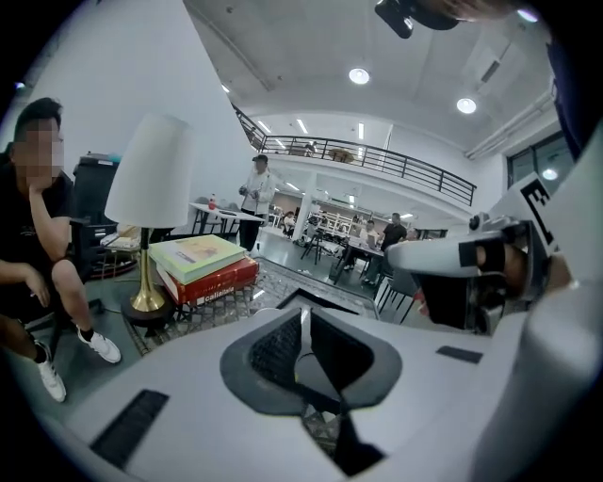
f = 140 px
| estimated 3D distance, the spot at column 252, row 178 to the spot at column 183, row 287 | 2.16 metres |
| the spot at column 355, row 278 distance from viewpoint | 2.75 metres |
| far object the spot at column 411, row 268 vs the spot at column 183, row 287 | the spot at column 183, row 287 |
